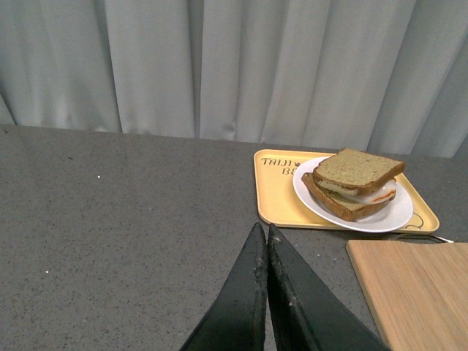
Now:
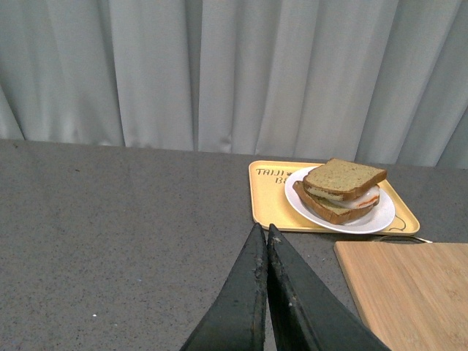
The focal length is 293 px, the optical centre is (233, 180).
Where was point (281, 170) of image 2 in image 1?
[288, 160]
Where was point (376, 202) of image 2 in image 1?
[393, 197]
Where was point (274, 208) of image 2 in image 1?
[281, 202]
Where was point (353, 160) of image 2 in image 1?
[365, 149]
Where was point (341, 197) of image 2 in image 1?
[355, 191]
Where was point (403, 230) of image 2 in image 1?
[421, 228]
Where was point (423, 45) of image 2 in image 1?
[450, 23]
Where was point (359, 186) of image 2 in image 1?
[375, 180]
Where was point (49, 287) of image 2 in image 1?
[35, 288]
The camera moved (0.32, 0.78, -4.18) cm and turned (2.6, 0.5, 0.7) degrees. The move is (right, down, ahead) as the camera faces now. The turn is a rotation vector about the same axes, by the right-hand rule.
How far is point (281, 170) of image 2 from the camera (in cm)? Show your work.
Match in image 1: (288, 160)
Lens distortion: small
Without the rotation = (288, 160) rotated by (-2.6, -0.5, -0.7) degrees = (285, 173)
Disparity in x = 285 - 281 = 4 px, too small to triangulate
Depth ≈ 67.9 cm
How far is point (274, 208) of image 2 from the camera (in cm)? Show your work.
Match in image 1: (281, 202)
Lens distortion: small
Without the rotation = (281, 202) rotated by (-2.6, -0.5, -0.7) degrees = (279, 215)
Disparity in y = 215 - 208 = 7 px, too small to triangulate
Depth ≈ 56.0 cm
